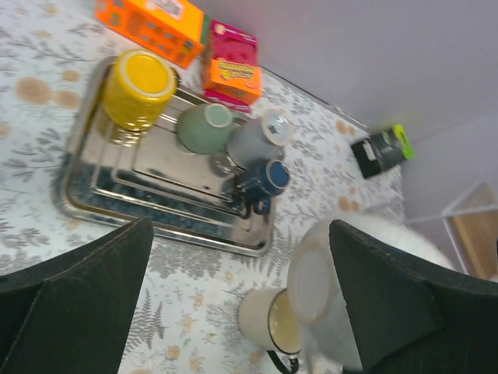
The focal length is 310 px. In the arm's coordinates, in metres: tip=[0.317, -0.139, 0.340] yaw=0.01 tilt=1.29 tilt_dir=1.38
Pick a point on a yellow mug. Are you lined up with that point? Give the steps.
Yellow mug: pixel (141, 85)
Where the gripper would land, going straight down: (102, 272)
Error right in the image ≈ -0.008 m, after correcting for the viewing angle (in raw pixels, the point is right of the landing spot)
Error up in the image ≈ 0.230 m
Image right, in the arm's axes = (cos(yaw), sin(yaw)) = (cos(0.01), sin(0.01)) = (1.000, 0.010)
Image up, in the arm's axes = (-sin(yaw), cos(yaw)) = (-0.010, 1.000)
Move = error right * image right + error up * image up = -0.008 * (1.000, 0.010) + 0.230 * (-0.010, 1.000) = (-0.010, 0.230) m
New position = tip + move = (0.317, -0.139) + (-0.010, 0.230) = (0.307, 0.091) m
Distance to move = sqrt((-0.010)^2 + 0.230^2) = 0.230 m
Lined up (within 0.02 m)? 0.230 >= 0.02, so no
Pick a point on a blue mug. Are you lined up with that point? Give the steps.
Blue mug: pixel (265, 179)
Where the gripper would land, going straight down: (102, 272)
Error right in the image ≈ 0.205 m
Error up in the image ≈ 0.150 m
Image right, in the arm's axes = (cos(yaw), sin(yaw)) = (cos(0.01), sin(0.01)) = (1.000, 0.010)
Image up, in the arm's axes = (-sin(yaw), cos(yaw)) = (-0.010, 1.000)
Move = error right * image right + error up * image up = 0.205 * (1.000, 0.010) + 0.150 * (-0.010, 1.000) = (0.203, 0.152) m
New position = tip + move = (0.317, -0.139) + (0.203, 0.152) = (0.520, 0.013) m
Distance to move = sqrt(0.203^2 + 0.152^2) = 0.254 m
Lined up (within 0.02 m)? 0.254 >= 0.02, so no
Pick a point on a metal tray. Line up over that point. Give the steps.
Metal tray: pixel (120, 175)
Where the gripper would land, going straight down: (102, 272)
Error right in the image ≈ 0.002 m
Error up in the image ≈ 0.135 m
Image right, in the arm's axes = (cos(yaw), sin(yaw)) = (cos(0.01), sin(0.01)) = (1.000, 0.010)
Image up, in the arm's axes = (-sin(yaw), cos(yaw)) = (-0.010, 1.000)
Move = error right * image right + error up * image up = 0.002 * (1.000, 0.010) + 0.135 * (-0.010, 1.000) = (0.001, 0.135) m
New position = tip + move = (0.317, -0.139) + (0.001, 0.135) = (0.318, -0.004) m
Distance to move = sqrt(0.001^2 + 0.135^2) = 0.135 m
Lined up to begin with (within 0.02 m)? 0.135 >= 0.02, so no
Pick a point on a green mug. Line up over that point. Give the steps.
Green mug: pixel (205, 126)
Where the gripper would land, going straight down: (102, 272)
Error right in the image ≈ 0.103 m
Error up in the image ≈ 0.222 m
Image right, in the arm's axes = (cos(yaw), sin(yaw)) = (cos(0.01), sin(0.01)) = (1.000, 0.010)
Image up, in the arm's axes = (-sin(yaw), cos(yaw)) = (-0.010, 1.000)
Move = error right * image right + error up * image up = 0.103 * (1.000, 0.010) + 0.222 * (-0.010, 1.000) = (0.101, 0.223) m
New position = tip + move = (0.317, -0.139) + (0.101, 0.223) = (0.418, 0.084) m
Distance to move = sqrt(0.101^2 + 0.223^2) = 0.245 m
Lined up to begin with (within 0.02 m)? 0.245 >= 0.02, so no
